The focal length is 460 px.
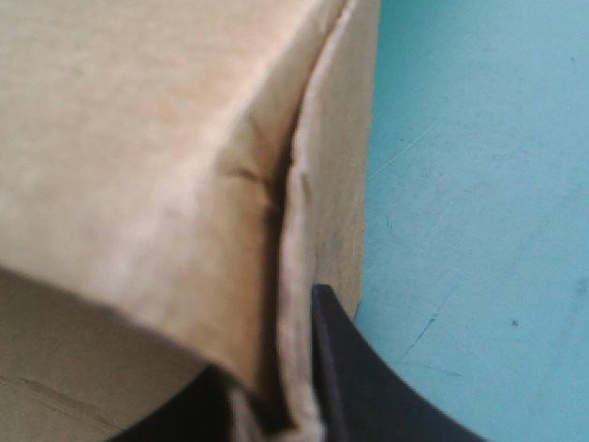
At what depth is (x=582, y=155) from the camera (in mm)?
251

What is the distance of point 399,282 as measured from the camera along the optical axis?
0.240m

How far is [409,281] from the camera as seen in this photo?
0.239 meters

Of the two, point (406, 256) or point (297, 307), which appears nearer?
point (297, 307)

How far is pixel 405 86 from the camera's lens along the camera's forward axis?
286mm

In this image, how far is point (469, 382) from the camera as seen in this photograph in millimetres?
218

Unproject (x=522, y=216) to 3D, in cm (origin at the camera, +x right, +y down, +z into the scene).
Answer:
(11.8, -0.2, 24.3)

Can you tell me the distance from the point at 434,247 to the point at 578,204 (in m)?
0.076

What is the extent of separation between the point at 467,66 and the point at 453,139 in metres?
0.054

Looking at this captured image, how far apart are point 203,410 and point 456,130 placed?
24.2cm

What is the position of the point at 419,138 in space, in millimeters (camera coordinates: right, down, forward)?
(74, -49, 271)

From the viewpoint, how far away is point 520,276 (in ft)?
0.760

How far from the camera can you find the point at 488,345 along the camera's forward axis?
0.729 feet

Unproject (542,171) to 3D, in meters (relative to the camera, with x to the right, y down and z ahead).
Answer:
(0.133, -0.027, 0.251)

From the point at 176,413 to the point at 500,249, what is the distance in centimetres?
21.0

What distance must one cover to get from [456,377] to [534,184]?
0.110 metres

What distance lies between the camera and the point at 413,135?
0.272 m

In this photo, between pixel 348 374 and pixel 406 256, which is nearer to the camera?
pixel 348 374

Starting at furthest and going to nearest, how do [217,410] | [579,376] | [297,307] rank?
[579,376] → [297,307] → [217,410]

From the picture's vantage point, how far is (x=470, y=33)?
29.5 centimetres

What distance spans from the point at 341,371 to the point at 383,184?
192mm

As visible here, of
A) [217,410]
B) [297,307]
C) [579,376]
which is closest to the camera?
[217,410]

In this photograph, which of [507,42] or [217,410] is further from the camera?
[507,42]
